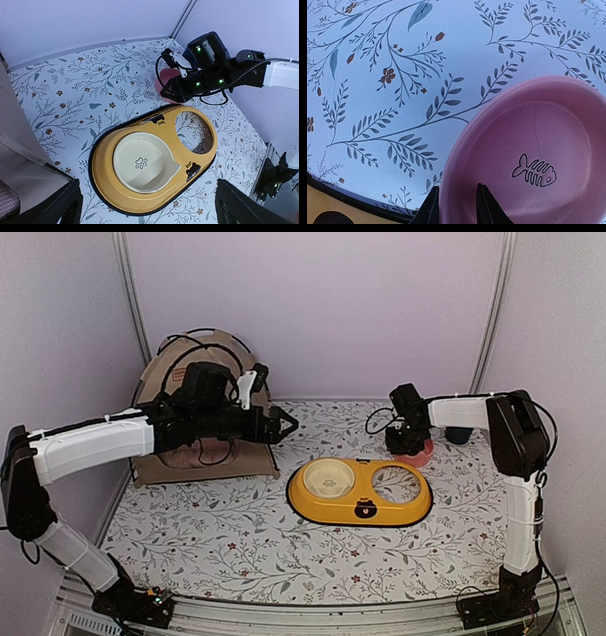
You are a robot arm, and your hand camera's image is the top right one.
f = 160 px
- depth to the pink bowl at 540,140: 9.7 cm
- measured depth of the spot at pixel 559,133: 9.5 cm
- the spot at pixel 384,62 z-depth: 11.5 cm
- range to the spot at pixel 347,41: 11.9 cm
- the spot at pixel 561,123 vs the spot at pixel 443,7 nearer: The spot at pixel 561,123
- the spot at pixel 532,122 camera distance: 9.6 cm
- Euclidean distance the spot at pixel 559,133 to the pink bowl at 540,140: 1.6 cm
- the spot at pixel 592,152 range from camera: 9.0 cm
